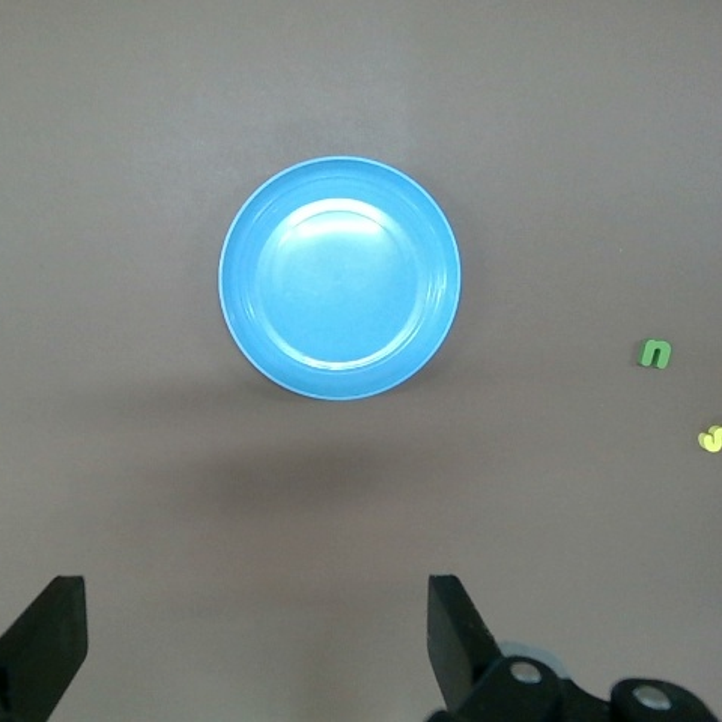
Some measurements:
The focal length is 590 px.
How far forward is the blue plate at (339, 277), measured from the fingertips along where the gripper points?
About 13.4 inches
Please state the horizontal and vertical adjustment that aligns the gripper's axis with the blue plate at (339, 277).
Right by 1.9 inches; up by 4.3 inches
